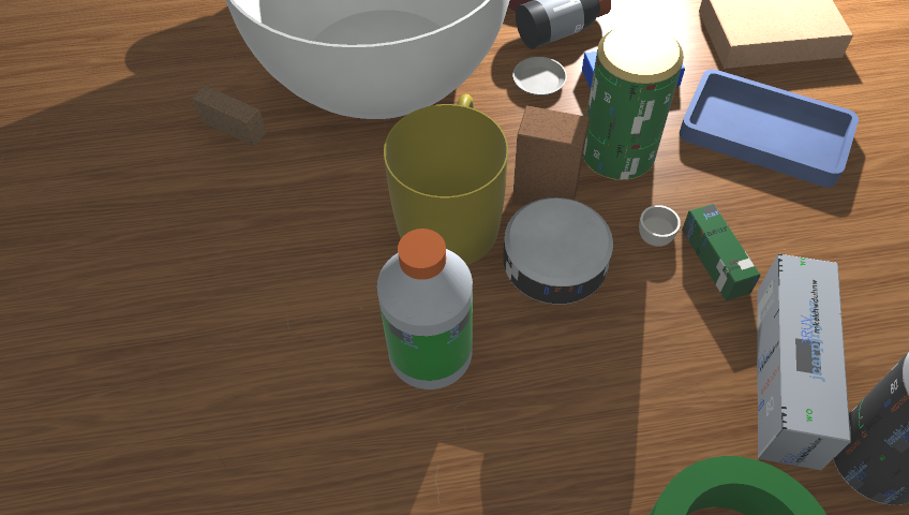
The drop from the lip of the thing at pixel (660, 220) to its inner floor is 13 mm.
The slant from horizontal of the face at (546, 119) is 0 degrees.
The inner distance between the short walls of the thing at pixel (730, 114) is 130 mm.
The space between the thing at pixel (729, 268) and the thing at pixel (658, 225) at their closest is 5 mm.
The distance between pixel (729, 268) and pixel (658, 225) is 76 mm.
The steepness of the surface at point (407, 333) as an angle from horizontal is 90 degrees.
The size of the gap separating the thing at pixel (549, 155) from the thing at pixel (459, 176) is 13 mm.
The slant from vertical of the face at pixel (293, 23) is 36 degrees.
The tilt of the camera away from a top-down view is 34 degrees.
